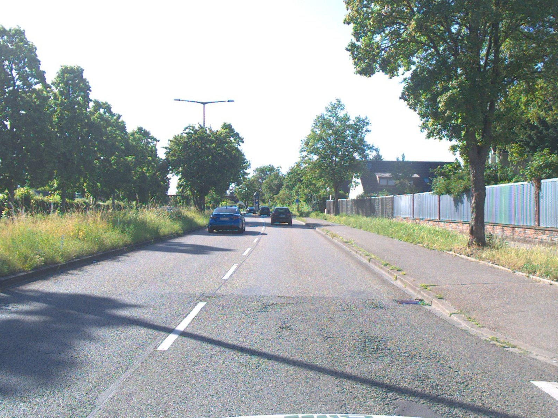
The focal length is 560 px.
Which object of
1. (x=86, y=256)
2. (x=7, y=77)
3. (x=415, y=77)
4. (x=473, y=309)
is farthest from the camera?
(x=7, y=77)

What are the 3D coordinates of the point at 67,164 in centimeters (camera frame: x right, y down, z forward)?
(-2063, -413, 5574)

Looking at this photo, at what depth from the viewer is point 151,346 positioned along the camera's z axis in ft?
20.5

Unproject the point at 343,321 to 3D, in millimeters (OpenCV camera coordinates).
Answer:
(902, 1494, 7841)

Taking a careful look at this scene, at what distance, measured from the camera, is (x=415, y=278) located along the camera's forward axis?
11825mm

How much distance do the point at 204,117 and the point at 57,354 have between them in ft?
181

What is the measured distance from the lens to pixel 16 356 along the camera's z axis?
5898 millimetres

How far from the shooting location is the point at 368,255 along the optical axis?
17.3 meters

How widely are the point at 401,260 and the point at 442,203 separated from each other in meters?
17.3

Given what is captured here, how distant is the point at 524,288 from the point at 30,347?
813cm

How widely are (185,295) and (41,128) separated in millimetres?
40033

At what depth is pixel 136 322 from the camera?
7.57m

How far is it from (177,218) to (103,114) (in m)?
42.0

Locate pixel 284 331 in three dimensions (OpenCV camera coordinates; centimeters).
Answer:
(6, 146, 708)

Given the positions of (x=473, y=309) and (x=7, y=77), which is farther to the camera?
(x=7, y=77)

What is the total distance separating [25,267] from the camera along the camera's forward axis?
38.0 feet

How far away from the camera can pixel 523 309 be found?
8.19m

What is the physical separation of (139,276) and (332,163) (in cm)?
4485

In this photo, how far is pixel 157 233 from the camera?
914 inches

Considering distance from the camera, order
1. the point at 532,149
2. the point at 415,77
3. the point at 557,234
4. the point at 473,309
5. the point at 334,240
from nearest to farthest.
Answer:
the point at 473,309 → the point at 415,77 → the point at 557,234 → the point at 532,149 → the point at 334,240

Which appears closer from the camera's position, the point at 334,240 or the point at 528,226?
the point at 528,226

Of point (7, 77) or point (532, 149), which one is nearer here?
point (532, 149)

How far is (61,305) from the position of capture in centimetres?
887
